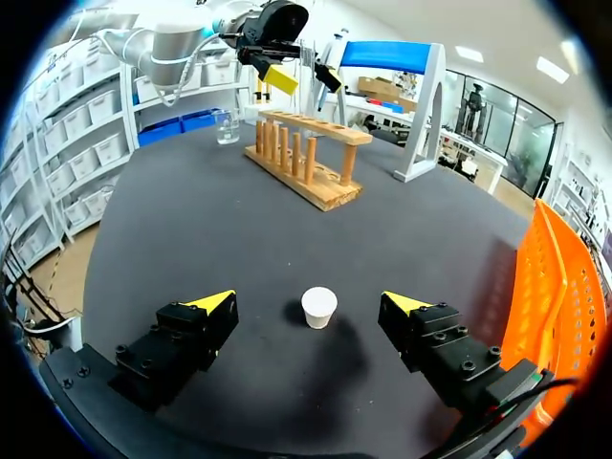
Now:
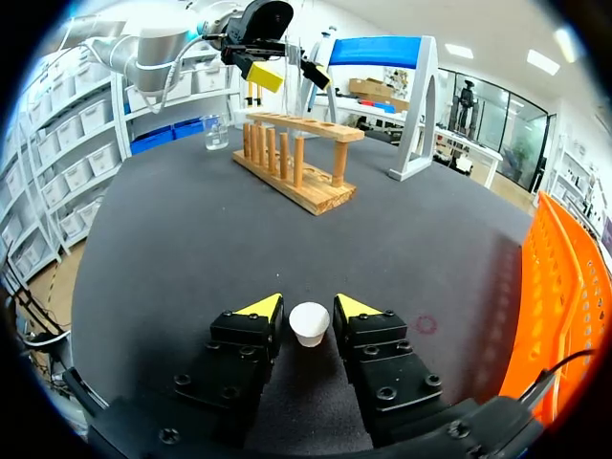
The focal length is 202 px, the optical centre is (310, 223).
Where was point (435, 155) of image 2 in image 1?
[441, 157]
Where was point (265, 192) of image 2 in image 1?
[276, 187]
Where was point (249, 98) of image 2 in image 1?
[258, 93]
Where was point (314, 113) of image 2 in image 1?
[324, 112]
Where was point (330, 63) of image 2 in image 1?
[341, 64]
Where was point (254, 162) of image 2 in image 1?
[266, 158]
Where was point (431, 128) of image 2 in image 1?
[437, 133]
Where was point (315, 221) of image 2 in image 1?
[322, 217]
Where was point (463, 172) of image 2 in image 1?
[468, 175]
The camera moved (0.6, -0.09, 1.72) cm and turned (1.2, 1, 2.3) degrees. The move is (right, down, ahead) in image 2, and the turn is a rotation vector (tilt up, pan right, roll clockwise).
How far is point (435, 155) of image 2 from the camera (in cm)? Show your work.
In image 1: (441, 157)
Lens distortion: too large to triangulate
Depth: about 262.7 cm
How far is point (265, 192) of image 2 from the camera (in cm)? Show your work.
In image 1: (276, 187)
Lens distortion: small
Corrected for the turn = (276, 187) rotated by (-1.2, -1, -2.3) degrees = (271, 193)
Disparity in x = 271 - 265 = 6 px, too small to triangulate
Depth: about 25.4 cm
